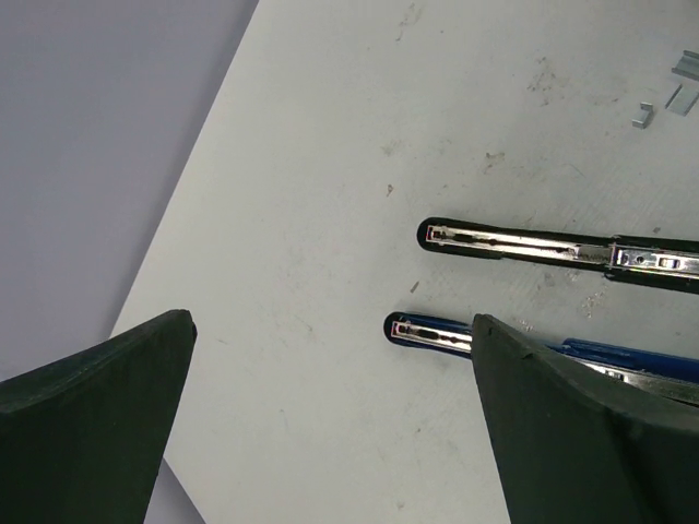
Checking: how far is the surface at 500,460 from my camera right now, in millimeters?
121 millimeters
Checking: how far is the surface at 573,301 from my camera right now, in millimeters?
344 millimeters
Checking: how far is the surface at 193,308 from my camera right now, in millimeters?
587 millimeters
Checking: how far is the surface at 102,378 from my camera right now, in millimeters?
94 millimeters
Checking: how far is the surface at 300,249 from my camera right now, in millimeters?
493 millimeters
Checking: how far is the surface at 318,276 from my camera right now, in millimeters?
478 millimeters
